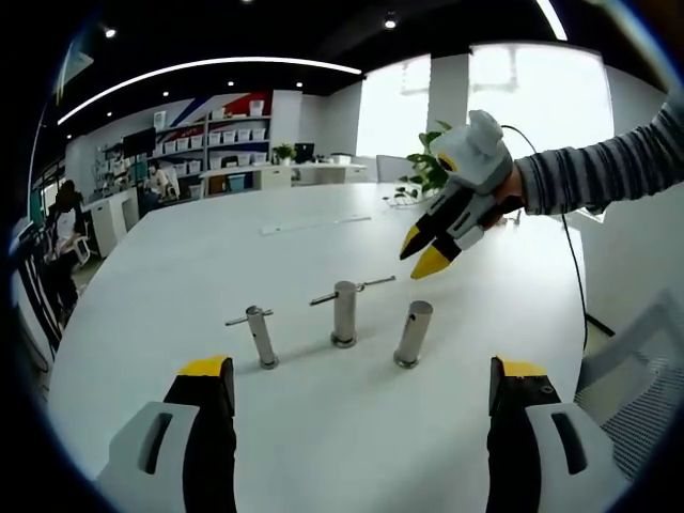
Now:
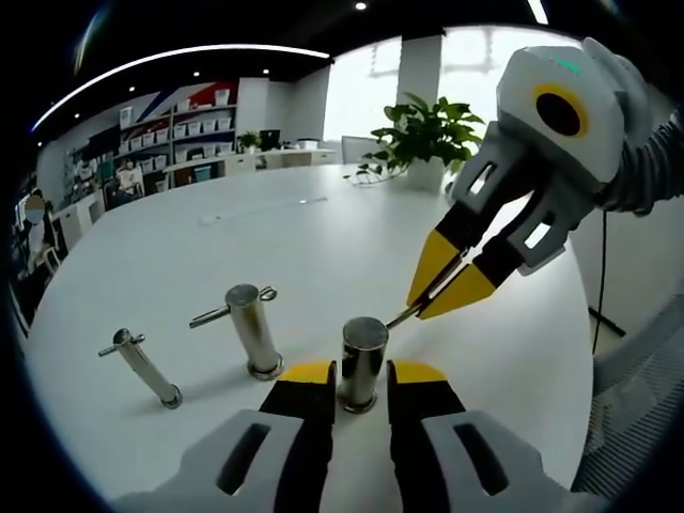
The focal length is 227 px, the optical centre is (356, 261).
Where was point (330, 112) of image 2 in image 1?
[363, 128]
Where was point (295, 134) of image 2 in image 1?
[329, 148]
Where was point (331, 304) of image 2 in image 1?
[386, 301]
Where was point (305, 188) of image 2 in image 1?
[350, 207]
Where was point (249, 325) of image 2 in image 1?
[348, 307]
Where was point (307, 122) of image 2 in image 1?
[340, 137]
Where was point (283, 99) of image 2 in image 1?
[317, 113]
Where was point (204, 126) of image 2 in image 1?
[239, 135]
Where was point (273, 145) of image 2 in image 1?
[307, 158]
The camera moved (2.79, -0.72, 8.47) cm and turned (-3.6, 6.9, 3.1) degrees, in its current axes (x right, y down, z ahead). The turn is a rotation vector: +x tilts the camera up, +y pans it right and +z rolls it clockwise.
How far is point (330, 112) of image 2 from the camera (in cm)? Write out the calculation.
Same point in image 1: (363, 128)
Lens distortion: too large to triangulate
Depth by eye ≈ 377.4 cm
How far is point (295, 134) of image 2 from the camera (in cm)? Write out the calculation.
Same point in image 1: (329, 148)
Lens distortion: too large to triangulate
Depth by eye ≈ 479.4 cm
